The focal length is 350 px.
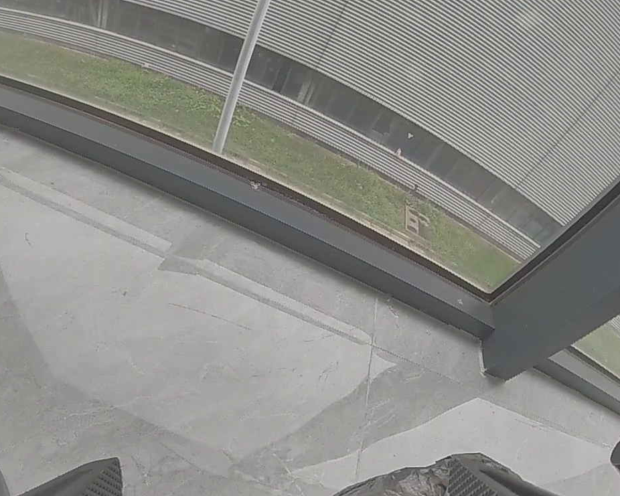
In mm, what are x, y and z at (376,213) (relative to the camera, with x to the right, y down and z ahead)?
(120, -64, 631)

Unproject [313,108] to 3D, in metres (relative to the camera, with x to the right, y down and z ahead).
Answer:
(0.008, -0.215, 0.525)

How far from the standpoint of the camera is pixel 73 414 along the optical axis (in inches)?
11.79

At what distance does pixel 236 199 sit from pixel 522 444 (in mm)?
696

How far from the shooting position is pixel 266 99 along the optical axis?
0.526 metres

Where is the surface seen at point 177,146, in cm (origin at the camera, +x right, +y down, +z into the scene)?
(-23.5, -18.6, 59.4)

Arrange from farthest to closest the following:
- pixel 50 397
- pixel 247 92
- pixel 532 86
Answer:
1. pixel 247 92
2. pixel 532 86
3. pixel 50 397

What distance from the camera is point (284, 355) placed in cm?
46.8

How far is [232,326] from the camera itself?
18.26 inches

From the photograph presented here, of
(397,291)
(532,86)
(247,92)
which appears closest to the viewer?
(532,86)

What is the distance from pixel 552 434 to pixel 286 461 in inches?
24.03

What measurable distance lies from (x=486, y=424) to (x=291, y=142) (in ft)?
1.952

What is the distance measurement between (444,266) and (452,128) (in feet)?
0.941

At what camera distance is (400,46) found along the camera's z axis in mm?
439

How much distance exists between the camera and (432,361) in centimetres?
58.3

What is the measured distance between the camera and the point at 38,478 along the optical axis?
238 millimetres

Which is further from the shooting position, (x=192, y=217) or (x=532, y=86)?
(x=192, y=217)

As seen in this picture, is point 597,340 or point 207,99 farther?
point 597,340

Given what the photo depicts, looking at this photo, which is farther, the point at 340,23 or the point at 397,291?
the point at 397,291

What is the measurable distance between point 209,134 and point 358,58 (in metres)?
0.277

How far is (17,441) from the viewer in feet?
0.822

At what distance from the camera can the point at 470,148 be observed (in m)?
0.514

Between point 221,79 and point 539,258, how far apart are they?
0.647 m
